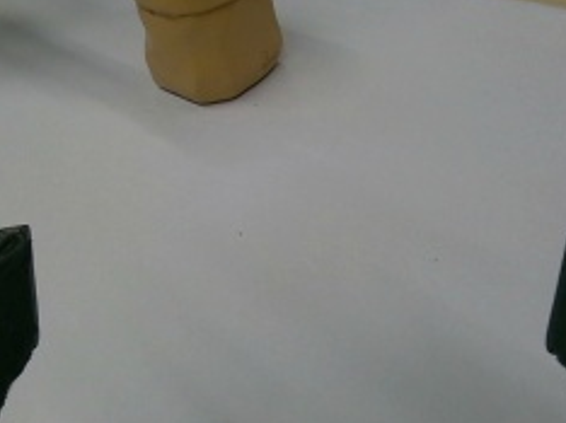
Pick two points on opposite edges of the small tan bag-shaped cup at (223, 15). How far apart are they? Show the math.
True size ~ 7.5 cm
Opposite edges: (147, 33), (272, 5)
Apparent size = sqrt((272 - 147)**2 + (33 - 5)**2) = 128 px
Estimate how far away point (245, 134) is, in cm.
29.1
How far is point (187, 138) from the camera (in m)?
0.294
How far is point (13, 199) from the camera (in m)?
0.278
